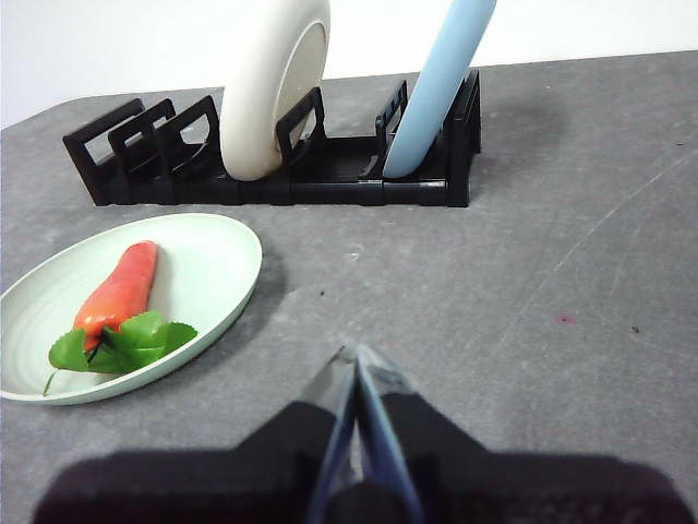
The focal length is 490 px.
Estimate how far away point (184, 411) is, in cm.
28.3
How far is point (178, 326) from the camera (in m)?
0.296
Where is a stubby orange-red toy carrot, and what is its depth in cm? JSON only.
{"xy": [120, 299], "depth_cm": 32.0}
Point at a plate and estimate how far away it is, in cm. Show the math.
Pixel: (469, 16)
Opposite edges: (418, 78), (455, 95)
Size in the image = √((455 − 418)² + (95 − 78)²) = 41 px
Physical size ≈ 2.9 cm
Depth = focal length × physical size / size in the image = 490 × 2.9 / 41 = 34.7 cm
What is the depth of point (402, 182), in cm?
42.3
